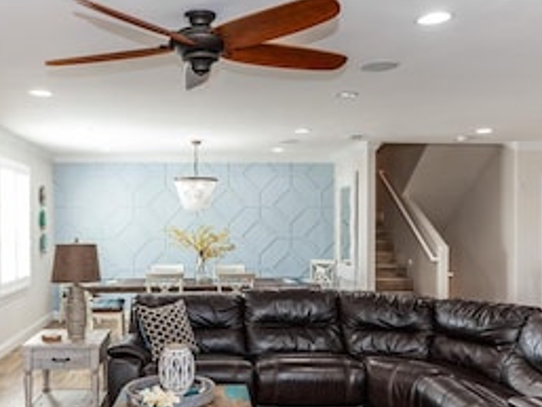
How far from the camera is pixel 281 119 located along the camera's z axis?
639 centimetres

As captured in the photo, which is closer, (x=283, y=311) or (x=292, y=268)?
(x=283, y=311)

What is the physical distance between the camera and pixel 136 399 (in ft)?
10.8

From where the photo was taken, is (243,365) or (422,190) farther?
(422,190)

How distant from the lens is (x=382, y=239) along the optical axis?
33.1 ft

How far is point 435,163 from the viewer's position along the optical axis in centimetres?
959

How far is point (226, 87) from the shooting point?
4.93 metres

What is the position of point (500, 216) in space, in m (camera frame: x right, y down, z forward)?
(3.18, 0.20, 9.07)

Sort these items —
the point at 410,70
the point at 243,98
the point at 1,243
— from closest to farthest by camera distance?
the point at 410,70 → the point at 243,98 → the point at 1,243

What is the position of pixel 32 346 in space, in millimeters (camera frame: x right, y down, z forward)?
(-1772, 1065, 4383)

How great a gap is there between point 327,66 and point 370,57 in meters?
1.22

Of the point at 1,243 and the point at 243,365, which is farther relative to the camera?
the point at 1,243

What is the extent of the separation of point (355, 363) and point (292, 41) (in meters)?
2.47

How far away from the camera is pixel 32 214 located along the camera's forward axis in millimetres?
8276

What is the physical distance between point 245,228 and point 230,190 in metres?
0.64

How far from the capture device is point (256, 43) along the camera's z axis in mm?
2644

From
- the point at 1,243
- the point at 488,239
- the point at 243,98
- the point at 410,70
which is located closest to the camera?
the point at 410,70

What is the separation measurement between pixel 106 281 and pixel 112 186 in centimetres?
159

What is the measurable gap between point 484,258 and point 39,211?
6.56 metres

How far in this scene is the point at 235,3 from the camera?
297 cm

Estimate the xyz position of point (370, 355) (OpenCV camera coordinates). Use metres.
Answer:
(0.77, 1.22, 4.97)

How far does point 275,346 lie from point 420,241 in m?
4.32

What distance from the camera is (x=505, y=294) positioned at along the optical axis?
29.1 feet
